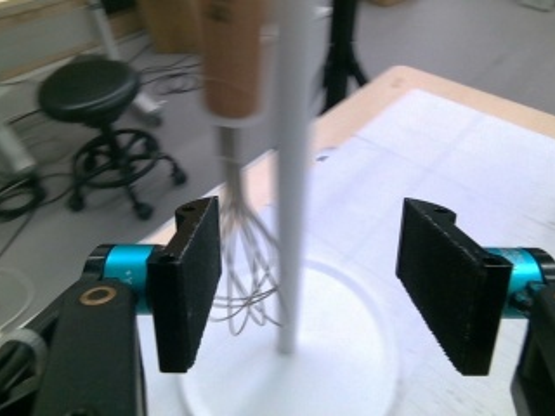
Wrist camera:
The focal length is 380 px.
The segment joining the stand pole near (293, 174) and the point at (463, 40) has a length of 261 centimeters.
Measured from the camera, the point at (21, 226) sits behind the stand pole near (293, 174) by 117 centimeters.
Looking through the camera, the point at (28, 92) is about 201 centimeters away.
The distance from the camera to the point at (143, 66) is 217 centimeters.
